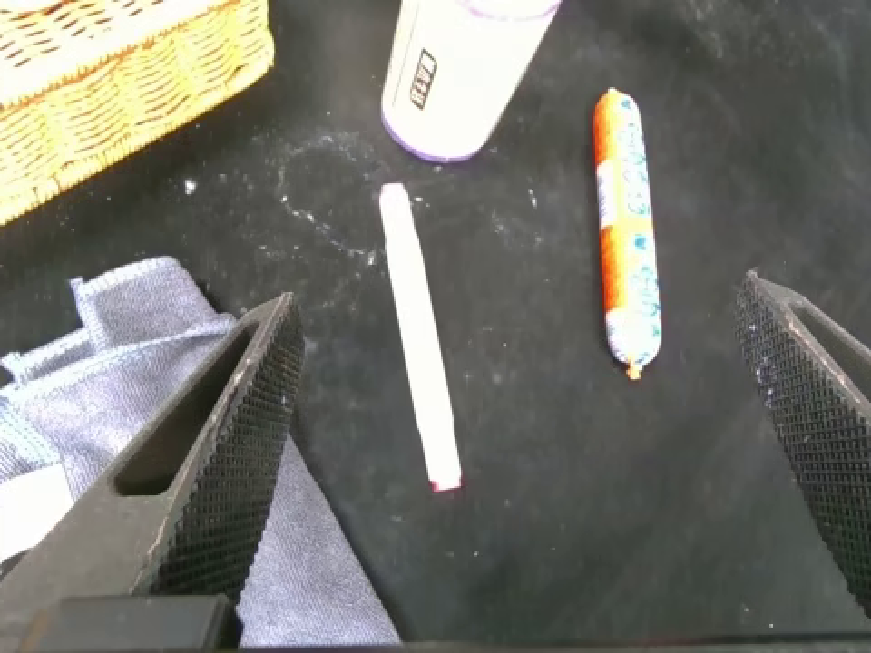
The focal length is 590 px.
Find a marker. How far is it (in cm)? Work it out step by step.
Pixel: (418, 340)
Endpoints: (390, 183), (448, 490)
Size in the image = sqrt((448 - 390)^2 + (490 - 183)^2) = 312 px
Actual size ≈ 15.6 cm
Distance = focal length * actual size / size in the image = 590 * 15.6 / 312 = 29.5 cm
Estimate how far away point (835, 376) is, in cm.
8.9
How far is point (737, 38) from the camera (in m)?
0.431
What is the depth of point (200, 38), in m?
0.253
